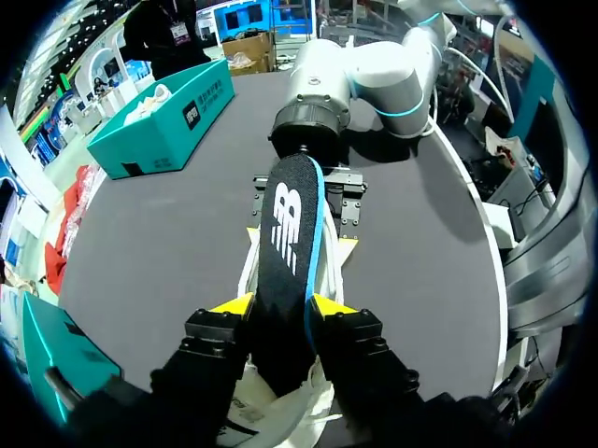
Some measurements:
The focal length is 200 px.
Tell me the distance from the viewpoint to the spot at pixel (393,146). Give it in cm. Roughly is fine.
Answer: About 36 cm
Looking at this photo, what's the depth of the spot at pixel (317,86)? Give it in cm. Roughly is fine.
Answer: About 21 cm
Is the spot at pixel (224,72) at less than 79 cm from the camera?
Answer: Yes
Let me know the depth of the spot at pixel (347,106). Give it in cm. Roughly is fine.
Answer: About 22 cm
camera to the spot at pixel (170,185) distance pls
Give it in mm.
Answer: About 334 mm
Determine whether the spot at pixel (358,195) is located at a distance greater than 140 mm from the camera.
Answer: Yes
